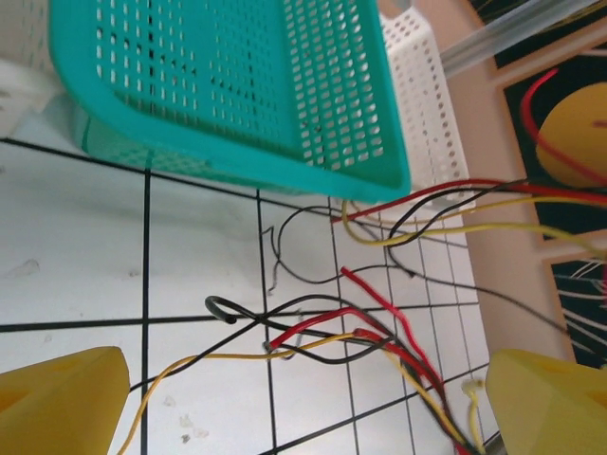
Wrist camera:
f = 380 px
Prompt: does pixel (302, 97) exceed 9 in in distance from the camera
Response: yes

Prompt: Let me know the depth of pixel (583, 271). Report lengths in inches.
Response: It's about 24.2 in away.

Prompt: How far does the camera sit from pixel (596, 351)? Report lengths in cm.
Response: 59.2 cm, roughly.

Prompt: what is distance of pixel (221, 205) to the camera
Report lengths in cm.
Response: Somewhere near 29.9 cm.

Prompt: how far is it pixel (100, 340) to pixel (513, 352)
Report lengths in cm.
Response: I get 21.0 cm.

